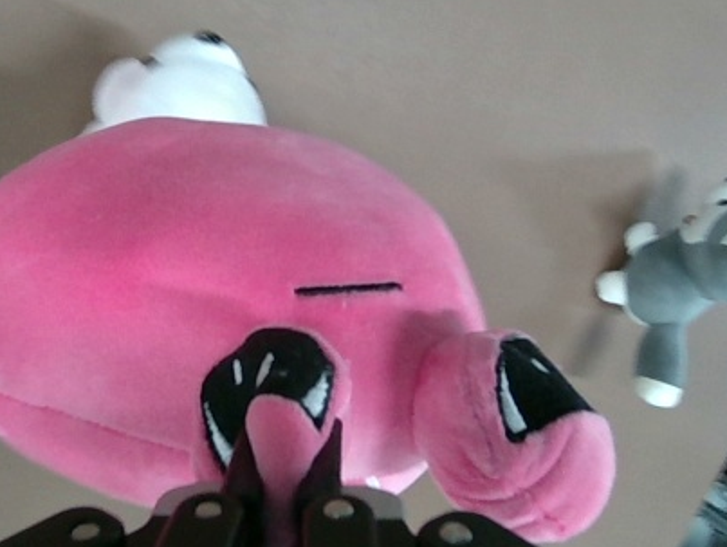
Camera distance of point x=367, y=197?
Around 0.207 m
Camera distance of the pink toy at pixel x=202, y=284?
Around 0.184 m
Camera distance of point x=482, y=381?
Around 0.173 m
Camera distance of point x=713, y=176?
Around 0.910 m
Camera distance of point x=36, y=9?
Around 0.462 m
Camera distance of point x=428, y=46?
Around 0.628 m
